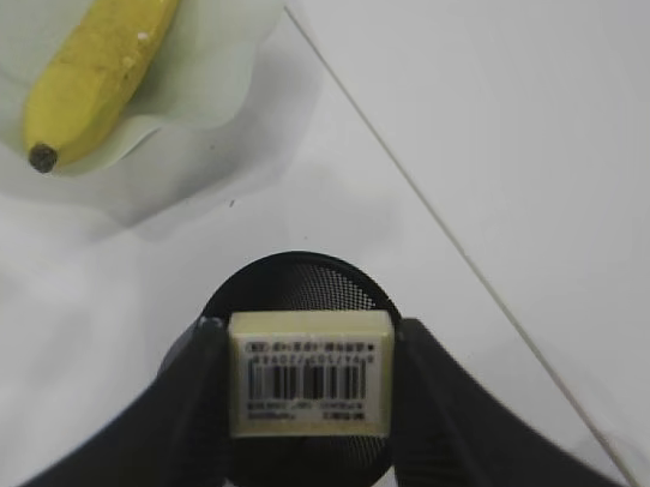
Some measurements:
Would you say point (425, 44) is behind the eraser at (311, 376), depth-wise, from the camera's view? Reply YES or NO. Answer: YES
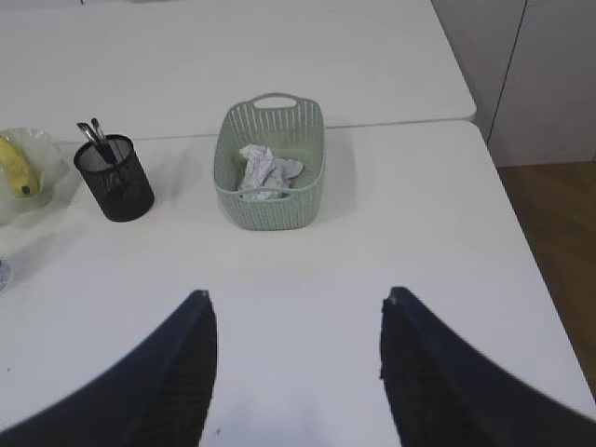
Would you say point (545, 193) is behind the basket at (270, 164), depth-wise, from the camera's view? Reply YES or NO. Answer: YES
